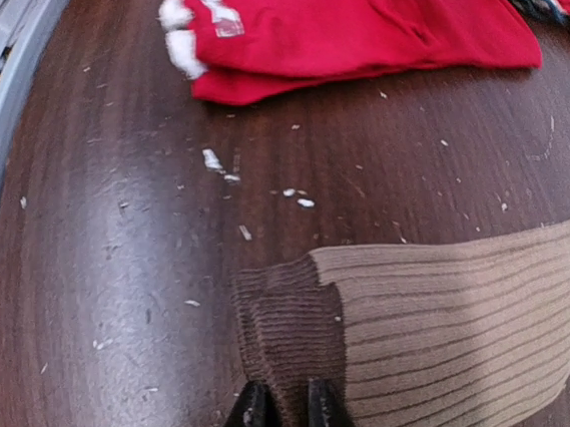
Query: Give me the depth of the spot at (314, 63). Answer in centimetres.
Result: About 12.3 centimetres
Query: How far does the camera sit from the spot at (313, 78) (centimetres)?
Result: About 12.6 centimetres
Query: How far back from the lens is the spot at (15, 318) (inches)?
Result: About 3.6 inches
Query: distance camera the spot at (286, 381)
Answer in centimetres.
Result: About 9.3 centimetres
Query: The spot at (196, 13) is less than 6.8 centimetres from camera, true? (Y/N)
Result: N
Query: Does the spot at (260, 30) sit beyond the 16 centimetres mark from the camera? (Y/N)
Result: N
